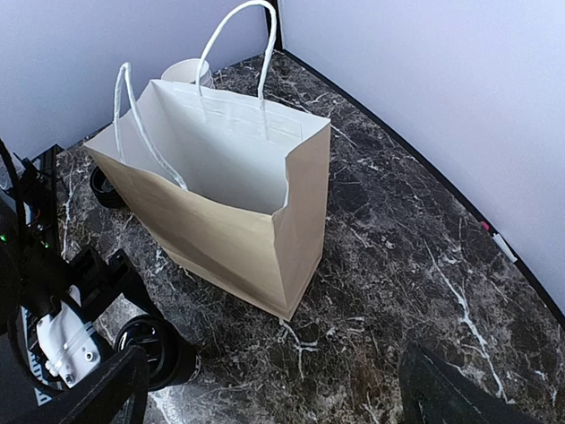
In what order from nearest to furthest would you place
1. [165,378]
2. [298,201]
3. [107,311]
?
[298,201] → [165,378] → [107,311]

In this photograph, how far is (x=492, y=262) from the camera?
0.427 meters

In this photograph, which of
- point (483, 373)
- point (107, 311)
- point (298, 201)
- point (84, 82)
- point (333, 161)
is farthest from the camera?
point (84, 82)

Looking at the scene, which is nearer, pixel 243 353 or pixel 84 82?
pixel 243 353

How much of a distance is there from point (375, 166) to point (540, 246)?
13.33 inches

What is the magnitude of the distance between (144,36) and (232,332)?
0.728 m

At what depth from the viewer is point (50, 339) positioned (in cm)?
17.5

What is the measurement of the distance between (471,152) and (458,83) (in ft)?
0.398

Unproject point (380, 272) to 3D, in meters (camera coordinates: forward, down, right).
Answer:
(0.441, 0.091, 0.147)

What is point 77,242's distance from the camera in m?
0.513

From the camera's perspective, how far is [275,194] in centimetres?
37.0

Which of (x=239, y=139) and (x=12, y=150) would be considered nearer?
(x=239, y=139)

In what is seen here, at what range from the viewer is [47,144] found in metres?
0.686

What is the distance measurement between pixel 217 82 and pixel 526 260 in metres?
0.816

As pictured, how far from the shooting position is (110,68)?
0.659m

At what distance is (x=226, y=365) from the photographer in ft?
1.261

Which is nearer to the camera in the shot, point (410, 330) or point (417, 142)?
point (410, 330)

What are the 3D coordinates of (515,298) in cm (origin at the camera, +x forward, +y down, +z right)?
(38.8, 13.9, 38.1)

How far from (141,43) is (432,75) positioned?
2.265 ft

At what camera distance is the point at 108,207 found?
53.6 centimetres

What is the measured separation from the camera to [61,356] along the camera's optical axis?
6.53 inches

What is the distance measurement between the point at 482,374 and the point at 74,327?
1.617 ft

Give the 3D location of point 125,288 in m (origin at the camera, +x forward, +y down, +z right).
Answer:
(0.221, 0.062, -0.126)
